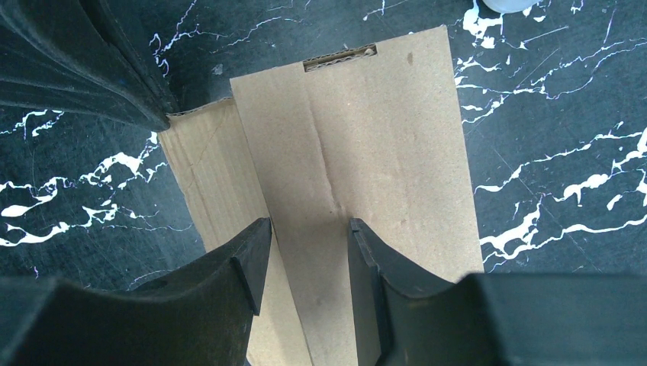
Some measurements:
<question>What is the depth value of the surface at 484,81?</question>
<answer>19 cm</answer>
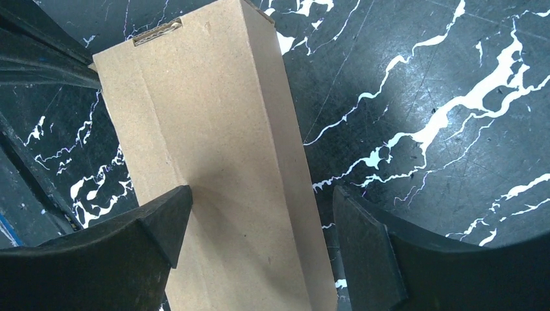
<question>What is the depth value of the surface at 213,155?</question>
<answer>14 cm</answer>
